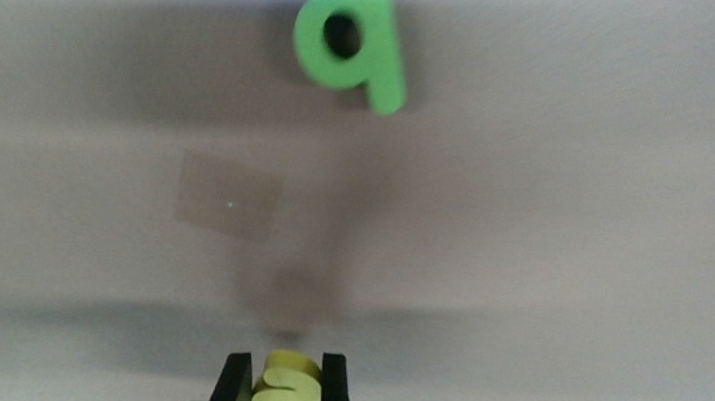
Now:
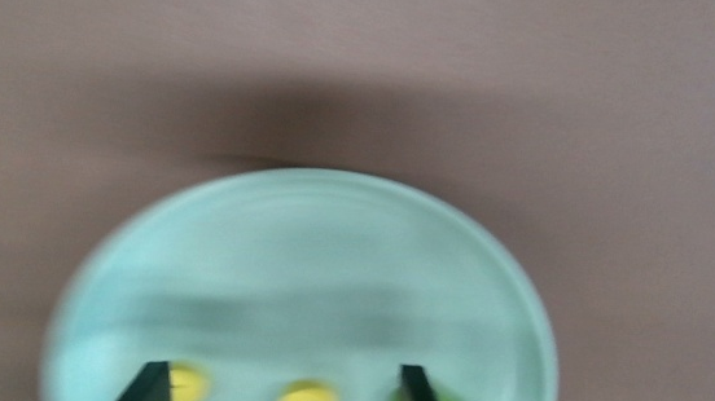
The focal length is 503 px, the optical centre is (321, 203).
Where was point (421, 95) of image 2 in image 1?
out of view
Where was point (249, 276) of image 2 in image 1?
out of view
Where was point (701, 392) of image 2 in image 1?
out of view
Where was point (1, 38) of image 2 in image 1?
out of view
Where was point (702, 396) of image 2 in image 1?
out of view
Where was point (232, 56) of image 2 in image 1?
out of view
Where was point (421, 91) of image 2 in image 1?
out of view
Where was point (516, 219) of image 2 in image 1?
out of view
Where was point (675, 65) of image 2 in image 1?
out of view
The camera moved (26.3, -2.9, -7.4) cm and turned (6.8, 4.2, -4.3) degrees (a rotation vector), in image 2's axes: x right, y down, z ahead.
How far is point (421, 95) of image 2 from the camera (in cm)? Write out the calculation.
Match in image 1: out of view, so can't triangulate
Depth by eye ~ 19.4 cm
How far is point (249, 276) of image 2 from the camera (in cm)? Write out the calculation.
Match in image 1: out of view, so can't triangulate
Depth by eye ~ 21.0 cm
